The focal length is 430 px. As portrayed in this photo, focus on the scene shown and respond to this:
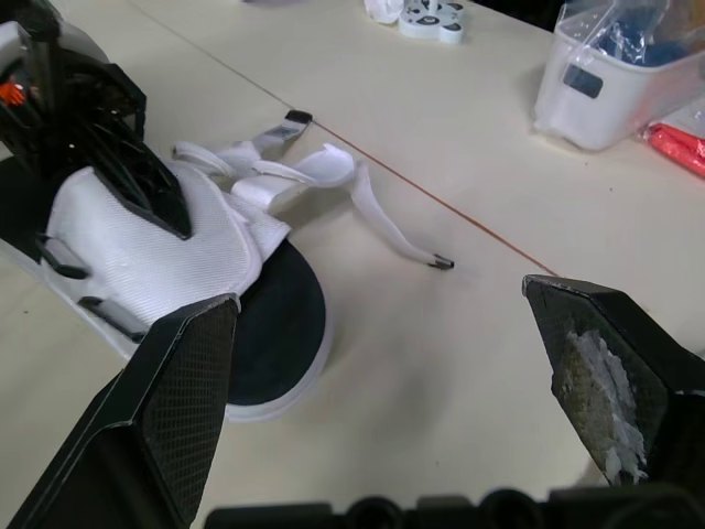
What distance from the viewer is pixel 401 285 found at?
0.933 feet

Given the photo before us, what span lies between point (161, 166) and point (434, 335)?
0.594ft

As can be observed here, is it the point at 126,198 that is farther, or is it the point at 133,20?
the point at 133,20

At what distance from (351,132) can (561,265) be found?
206 mm

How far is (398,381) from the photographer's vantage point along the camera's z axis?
0.242 metres

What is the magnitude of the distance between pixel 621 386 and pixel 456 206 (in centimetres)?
27.7

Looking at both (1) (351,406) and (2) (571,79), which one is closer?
(1) (351,406)

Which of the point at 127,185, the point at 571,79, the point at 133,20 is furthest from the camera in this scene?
the point at 133,20

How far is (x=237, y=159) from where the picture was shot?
296 mm

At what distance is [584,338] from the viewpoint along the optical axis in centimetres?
7.6

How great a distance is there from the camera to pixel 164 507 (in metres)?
0.063

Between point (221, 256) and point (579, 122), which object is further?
point (579, 122)

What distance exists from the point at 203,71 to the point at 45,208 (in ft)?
0.879

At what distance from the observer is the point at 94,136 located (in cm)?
20.6

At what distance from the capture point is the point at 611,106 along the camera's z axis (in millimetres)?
356

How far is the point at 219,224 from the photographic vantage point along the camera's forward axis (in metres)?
0.220

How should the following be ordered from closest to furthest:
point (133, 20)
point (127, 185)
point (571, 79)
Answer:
point (127, 185), point (571, 79), point (133, 20)

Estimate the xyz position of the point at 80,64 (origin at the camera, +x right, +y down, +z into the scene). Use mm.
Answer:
(-135, -100, 205)

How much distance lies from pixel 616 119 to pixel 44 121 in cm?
41.3

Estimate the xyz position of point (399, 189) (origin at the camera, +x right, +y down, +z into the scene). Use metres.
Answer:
(0.035, -0.062, 0.339)

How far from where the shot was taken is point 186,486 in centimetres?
6.9

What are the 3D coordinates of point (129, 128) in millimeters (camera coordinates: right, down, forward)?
(-117, -72, 218)

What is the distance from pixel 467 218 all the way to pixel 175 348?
0.944ft
